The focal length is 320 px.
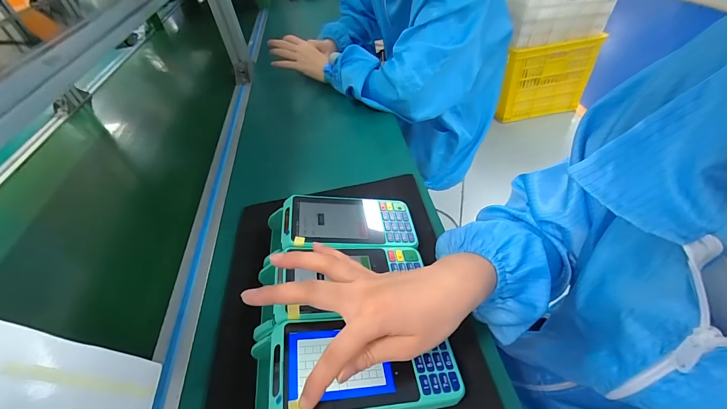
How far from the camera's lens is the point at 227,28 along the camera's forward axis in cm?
75.2

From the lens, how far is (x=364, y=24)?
0.886m

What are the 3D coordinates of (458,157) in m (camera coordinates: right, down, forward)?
(0.248, -0.123, 0.841)

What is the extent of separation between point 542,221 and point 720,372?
16.1 cm

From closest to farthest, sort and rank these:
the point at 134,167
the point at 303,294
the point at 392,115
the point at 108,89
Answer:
the point at 303,294 → the point at 392,115 → the point at 134,167 → the point at 108,89

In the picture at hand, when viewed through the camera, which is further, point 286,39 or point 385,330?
point 286,39

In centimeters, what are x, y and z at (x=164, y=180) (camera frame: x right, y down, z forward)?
(-63.7, -7.7, 103.5)

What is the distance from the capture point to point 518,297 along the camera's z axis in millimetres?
291

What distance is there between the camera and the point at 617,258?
0.844 ft

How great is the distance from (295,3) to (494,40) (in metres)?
0.955

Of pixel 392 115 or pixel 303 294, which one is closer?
pixel 303 294

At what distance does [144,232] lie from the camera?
103.9 cm

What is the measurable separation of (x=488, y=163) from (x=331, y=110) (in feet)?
4.678

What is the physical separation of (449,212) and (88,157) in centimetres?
141.0

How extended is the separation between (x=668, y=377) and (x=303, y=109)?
0.640 m

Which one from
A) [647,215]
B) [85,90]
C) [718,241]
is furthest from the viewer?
[85,90]

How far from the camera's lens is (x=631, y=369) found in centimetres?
22.0

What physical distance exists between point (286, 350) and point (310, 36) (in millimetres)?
1473

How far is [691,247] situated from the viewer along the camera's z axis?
16.6cm

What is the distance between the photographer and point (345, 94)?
669 millimetres

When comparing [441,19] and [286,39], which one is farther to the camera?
[286,39]

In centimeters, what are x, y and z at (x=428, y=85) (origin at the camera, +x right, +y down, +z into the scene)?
(11.5, -21.3, 57.8)

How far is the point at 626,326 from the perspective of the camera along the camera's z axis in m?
0.225
